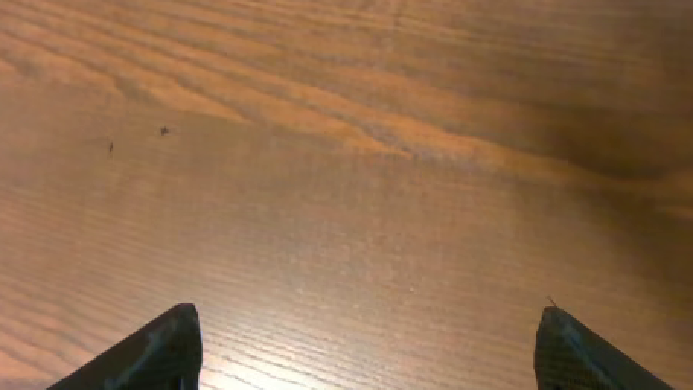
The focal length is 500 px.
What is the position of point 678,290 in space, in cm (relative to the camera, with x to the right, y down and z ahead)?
(17.9, 5.1, 26.0)

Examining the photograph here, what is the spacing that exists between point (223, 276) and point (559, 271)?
195mm

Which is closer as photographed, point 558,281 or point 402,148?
point 558,281

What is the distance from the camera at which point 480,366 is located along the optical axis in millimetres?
271

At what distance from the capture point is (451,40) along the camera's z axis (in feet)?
1.00

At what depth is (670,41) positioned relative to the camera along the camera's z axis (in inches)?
11.08

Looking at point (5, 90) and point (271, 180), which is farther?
point (5, 90)

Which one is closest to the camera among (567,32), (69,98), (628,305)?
(628,305)

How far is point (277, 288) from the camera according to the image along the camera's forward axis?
29.8cm

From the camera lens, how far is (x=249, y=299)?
30.0 cm

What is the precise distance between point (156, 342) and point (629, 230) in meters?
0.27

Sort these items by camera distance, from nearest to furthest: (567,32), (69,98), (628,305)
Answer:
1. (628,305)
2. (567,32)
3. (69,98)

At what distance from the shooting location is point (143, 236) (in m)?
0.32

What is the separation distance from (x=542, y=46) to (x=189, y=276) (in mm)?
258

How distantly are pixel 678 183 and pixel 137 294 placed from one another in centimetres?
32.4

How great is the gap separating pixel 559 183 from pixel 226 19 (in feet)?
0.79

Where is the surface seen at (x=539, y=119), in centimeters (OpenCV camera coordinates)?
(11.5, -4.5, 28.7)

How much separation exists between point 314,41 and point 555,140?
0.16m

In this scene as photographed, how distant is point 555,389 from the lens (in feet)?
0.28

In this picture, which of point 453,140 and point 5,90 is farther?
point 5,90

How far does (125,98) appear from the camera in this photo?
33.6 cm

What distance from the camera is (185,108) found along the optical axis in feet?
1.07

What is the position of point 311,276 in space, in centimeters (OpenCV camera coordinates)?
(-2.0, 4.7, 29.6)
